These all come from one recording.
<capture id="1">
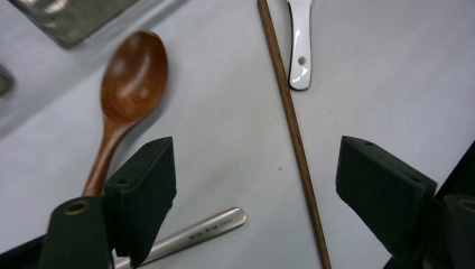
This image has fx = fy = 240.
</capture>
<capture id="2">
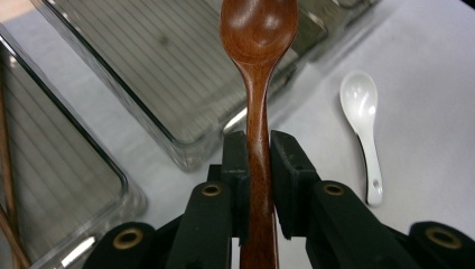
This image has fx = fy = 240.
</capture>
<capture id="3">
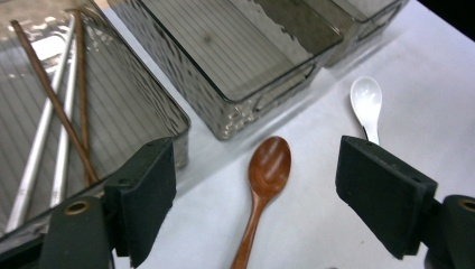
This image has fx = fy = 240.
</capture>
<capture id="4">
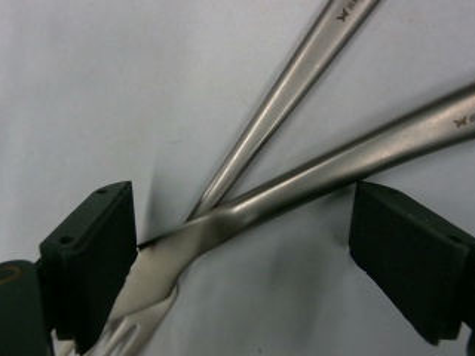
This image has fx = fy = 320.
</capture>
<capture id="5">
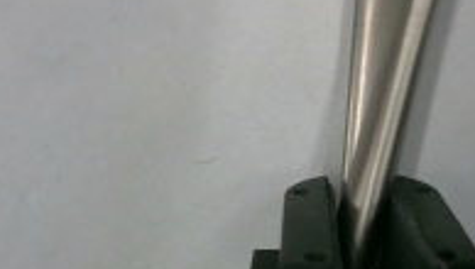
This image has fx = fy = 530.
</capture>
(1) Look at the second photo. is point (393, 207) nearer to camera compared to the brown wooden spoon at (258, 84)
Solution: no
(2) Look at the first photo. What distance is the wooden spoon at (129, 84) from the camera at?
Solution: 15.2 centimeters
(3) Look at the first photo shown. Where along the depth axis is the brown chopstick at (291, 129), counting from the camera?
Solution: 17.5 centimeters
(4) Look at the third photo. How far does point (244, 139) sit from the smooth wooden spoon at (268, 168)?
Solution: 4.6 centimeters
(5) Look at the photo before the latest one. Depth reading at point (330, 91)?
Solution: 10.2 centimeters
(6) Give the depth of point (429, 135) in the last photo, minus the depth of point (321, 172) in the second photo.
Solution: -12.8 centimeters
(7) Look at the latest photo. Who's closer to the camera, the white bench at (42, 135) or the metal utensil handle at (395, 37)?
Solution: the metal utensil handle
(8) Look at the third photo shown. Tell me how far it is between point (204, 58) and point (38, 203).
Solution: 22.1 centimeters
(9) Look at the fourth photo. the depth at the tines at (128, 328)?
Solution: 11.3 centimeters
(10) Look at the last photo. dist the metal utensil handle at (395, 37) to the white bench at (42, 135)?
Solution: 7.7 centimeters
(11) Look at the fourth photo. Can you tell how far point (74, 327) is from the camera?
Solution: 6.4 centimeters
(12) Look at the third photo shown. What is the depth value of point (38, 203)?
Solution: 20.3 centimeters
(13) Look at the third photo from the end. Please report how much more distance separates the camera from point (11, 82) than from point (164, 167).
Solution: 16.2 centimeters
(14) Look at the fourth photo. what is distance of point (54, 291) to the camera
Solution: 6.2 centimeters
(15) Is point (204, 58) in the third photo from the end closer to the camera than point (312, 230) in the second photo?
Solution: no
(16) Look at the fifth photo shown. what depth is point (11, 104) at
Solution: 12.4 centimeters
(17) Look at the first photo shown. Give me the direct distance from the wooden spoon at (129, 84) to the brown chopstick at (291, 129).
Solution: 11.3 centimeters
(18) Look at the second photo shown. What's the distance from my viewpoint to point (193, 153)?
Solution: 16.5 centimeters
